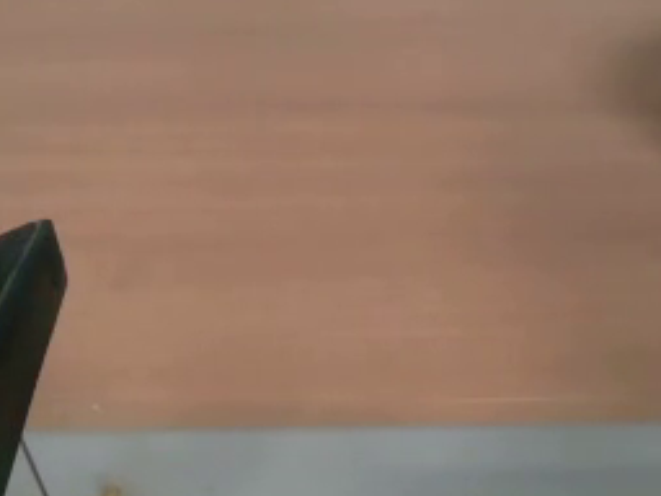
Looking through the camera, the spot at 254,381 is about 390 millimeters away.
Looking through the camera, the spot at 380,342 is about 407 millimeters away.
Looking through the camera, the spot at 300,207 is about 482 millimeters away.
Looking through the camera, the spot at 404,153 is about 519 millimeters away.
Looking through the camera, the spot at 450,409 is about 379 millimeters away.
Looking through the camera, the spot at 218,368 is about 395 millimeters away.
